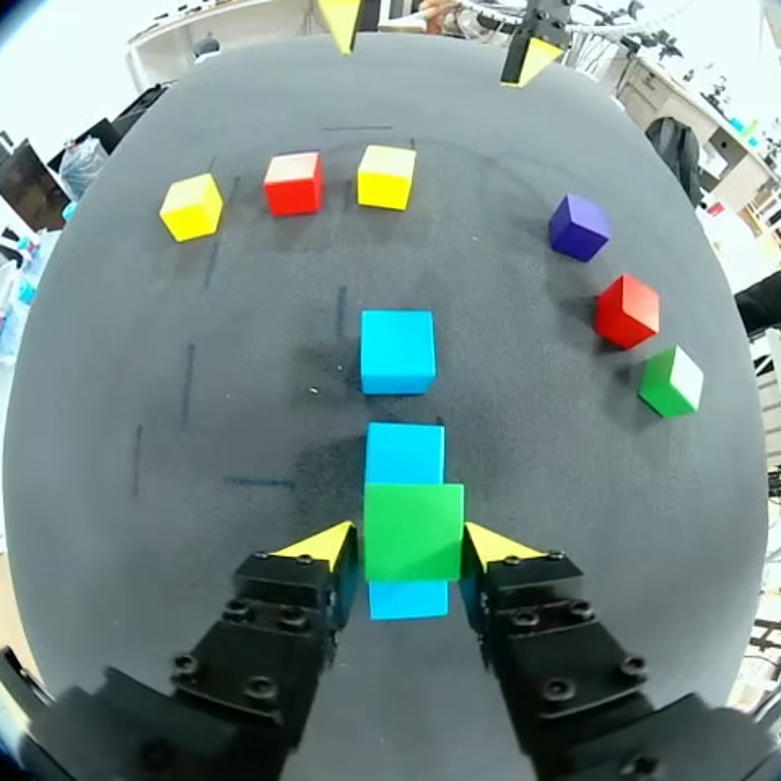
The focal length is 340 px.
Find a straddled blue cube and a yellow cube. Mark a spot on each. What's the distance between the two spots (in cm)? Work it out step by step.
Straddled blue cube: pixel (397, 340), depth: about 13.9 cm
Yellow cube: pixel (191, 210), depth: about 15.5 cm
Gap in the image plane: about 15.6 cm
Depth gap = 15.5 - 13.9 = 1.6 cm
Straight-line distance = sqrt(gap in the image plane^2 + depth gap^2) = sqrt(15.6^2 + 1.6^2) = 15.7 cm
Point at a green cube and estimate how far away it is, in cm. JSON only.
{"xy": [412, 521], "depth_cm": 9.3}
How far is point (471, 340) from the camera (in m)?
0.176
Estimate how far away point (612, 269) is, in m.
0.203
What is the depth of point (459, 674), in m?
0.132
